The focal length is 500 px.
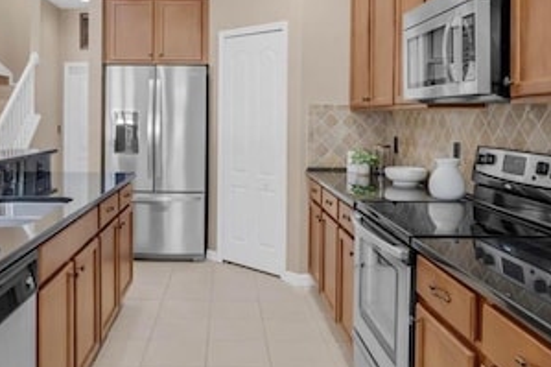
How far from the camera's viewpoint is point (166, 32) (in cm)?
449

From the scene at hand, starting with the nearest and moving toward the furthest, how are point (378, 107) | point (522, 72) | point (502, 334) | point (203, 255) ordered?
point (502, 334), point (522, 72), point (378, 107), point (203, 255)

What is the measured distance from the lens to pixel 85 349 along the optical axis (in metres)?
2.47

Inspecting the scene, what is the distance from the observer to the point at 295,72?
3983 millimetres

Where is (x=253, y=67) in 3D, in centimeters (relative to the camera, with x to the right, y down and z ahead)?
(-20, -101, 422)

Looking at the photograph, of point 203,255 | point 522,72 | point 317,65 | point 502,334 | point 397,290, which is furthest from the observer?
point 203,255

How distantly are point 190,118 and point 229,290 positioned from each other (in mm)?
1522

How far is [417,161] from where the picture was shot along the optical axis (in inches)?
139

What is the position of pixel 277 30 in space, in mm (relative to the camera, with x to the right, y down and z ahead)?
(7, -1273, 4032)

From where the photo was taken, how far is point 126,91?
14.5 ft

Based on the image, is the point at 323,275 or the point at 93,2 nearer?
the point at 323,275

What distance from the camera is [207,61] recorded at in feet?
14.9

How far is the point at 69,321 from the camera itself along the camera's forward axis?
2182 mm

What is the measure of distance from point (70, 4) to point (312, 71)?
4.14 metres

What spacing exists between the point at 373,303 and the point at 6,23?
757 centimetres

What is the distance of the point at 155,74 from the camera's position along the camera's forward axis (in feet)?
14.5

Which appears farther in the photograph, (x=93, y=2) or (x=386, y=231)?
(x=93, y=2)

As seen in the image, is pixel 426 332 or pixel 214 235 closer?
pixel 426 332

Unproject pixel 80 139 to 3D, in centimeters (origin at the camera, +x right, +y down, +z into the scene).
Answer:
(-274, -63, 674)

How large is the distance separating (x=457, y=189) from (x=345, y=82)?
162cm

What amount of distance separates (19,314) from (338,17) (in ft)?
10.4

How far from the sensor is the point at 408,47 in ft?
8.18

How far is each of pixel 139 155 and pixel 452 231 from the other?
3.16 m
